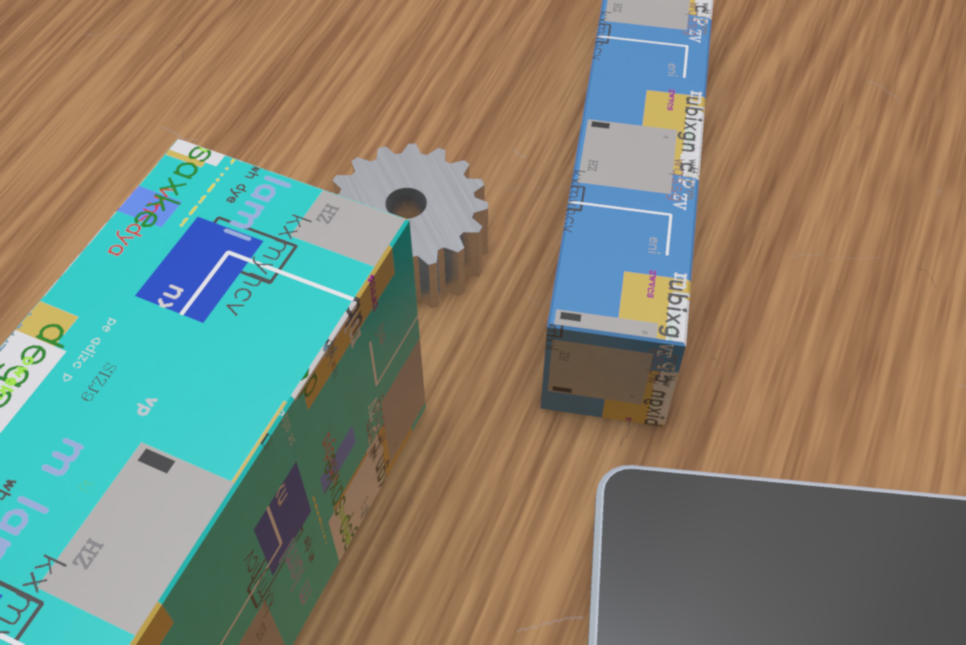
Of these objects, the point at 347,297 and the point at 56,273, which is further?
the point at 56,273

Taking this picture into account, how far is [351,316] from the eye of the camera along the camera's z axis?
25.4cm

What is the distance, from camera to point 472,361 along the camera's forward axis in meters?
0.35

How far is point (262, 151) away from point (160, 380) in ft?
0.60

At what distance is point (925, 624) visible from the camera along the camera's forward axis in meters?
0.29

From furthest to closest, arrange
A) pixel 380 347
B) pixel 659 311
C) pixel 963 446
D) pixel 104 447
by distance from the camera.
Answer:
pixel 963 446, pixel 659 311, pixel 380 347, pixel 104 447

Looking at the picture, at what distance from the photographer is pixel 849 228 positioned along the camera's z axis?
386 mm

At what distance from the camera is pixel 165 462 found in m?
0.23

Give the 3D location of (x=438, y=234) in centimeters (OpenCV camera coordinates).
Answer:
(-1.5, -2.9, 35.4)

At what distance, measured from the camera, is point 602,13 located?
38.3 centimetres

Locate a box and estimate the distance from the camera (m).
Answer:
(631, 216), 0.329 m

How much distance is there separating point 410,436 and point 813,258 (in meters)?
0.15

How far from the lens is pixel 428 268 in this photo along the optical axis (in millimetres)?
349

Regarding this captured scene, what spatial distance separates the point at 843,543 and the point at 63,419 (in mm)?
211

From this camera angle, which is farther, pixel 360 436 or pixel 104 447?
pixel 360 436

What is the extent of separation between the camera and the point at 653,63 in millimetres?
368

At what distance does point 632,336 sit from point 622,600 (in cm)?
7.3

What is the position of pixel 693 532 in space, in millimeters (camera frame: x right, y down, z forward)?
(60, 60, 310)
